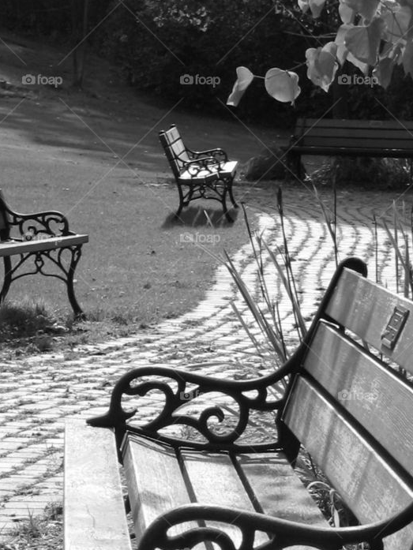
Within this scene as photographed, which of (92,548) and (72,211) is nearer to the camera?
(92,548)

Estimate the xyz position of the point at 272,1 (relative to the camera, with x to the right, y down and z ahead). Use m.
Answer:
(1.48, -6.20, 27.35)

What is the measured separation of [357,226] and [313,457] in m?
11.5

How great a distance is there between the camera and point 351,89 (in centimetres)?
2704

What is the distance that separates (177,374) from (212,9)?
2473 centimetres

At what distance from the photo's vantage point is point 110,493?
3.26 m

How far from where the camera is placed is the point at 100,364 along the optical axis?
25.8 feet

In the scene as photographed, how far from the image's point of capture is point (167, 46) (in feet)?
110

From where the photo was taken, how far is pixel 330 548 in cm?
233

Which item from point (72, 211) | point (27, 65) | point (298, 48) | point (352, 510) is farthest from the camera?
point (27, 65)

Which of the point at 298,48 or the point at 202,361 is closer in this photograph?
the point at 202,361

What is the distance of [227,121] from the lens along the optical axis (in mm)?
35276

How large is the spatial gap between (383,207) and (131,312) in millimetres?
8533

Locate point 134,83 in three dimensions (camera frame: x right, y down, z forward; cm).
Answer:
(-235, -626, 3922)

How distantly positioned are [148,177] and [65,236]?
1196 centimetres

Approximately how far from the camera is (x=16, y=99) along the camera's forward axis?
34542mm

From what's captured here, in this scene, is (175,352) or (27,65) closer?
(175,352)

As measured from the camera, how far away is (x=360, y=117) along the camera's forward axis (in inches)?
1131

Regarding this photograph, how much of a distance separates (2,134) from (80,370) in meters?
20.4

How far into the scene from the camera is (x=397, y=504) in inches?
105

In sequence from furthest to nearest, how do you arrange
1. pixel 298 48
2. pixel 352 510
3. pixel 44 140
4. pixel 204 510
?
pixel 298 48, pixel 44 140, pixel 352 510, pixel 204 510

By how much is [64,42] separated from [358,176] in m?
25.3

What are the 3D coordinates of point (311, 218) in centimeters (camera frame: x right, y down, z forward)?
(137, -73, 1563)
